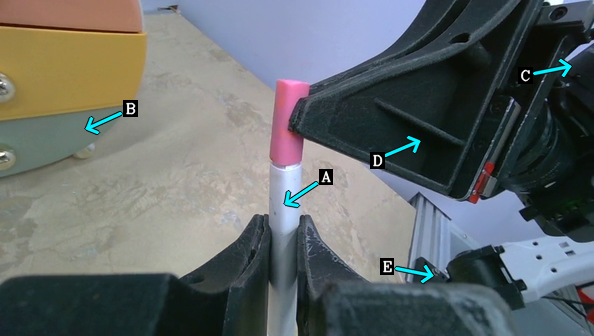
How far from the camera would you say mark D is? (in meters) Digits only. 0.136
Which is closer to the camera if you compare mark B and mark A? mark A
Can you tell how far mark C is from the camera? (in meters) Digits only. 0.175
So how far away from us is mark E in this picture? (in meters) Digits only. 0.527
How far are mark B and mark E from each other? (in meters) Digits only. 0.548
